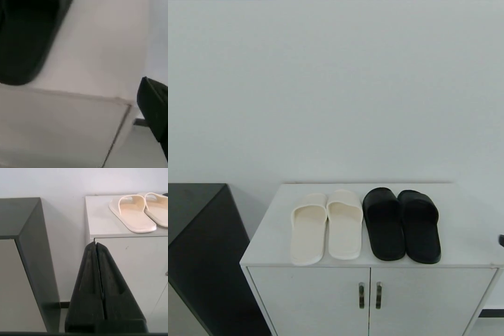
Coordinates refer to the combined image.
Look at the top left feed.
What's the depth to the black slippers @ x=13, y=14? Roughly is fine. 434 millimeters
Range to pixel x=7, y=9? Roughly is fine. 427 millimeters
How far does the camera sit from pixel x=40, y=15? Roughly is fine. 437 millimeters
I'd like the distance from the camera to pixel x=42, y=56. Roughly is fine. 414 millimeters
Please tell me the depth of pixel x=4, y=3 as seen from the camera. Roughly is fine. 421 millimeters
Check: pixel x=44, y=10 nearer than 900 millimeters to camera? yes
Give me the depth of pixel x=4, y=7. Roughly is fine. 424 millimeters
